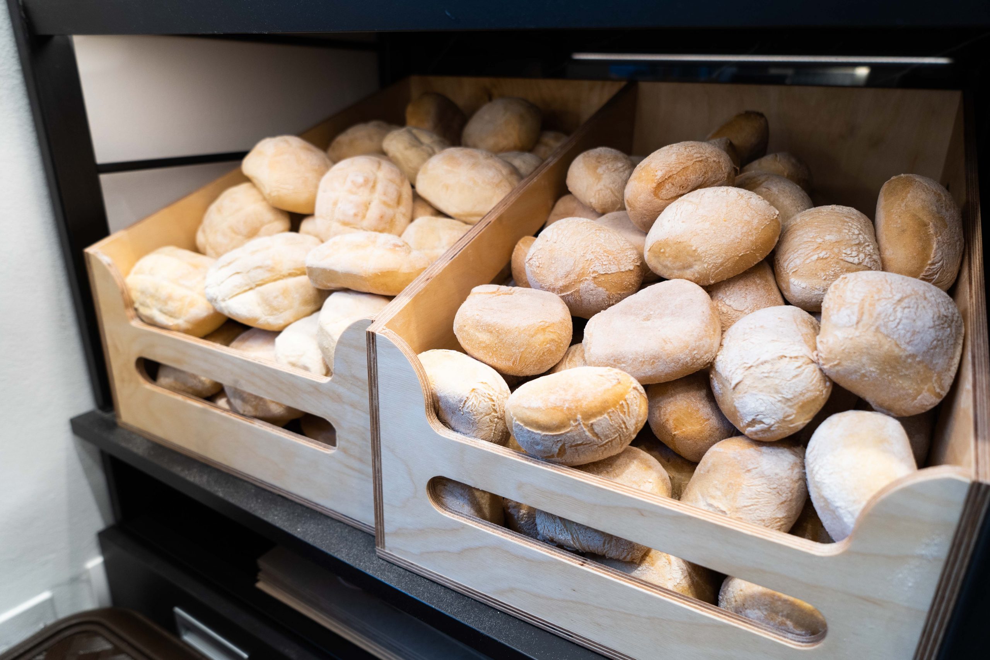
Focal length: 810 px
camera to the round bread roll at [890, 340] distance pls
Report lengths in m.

0.477 m

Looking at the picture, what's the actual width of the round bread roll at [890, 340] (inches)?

3.7 in

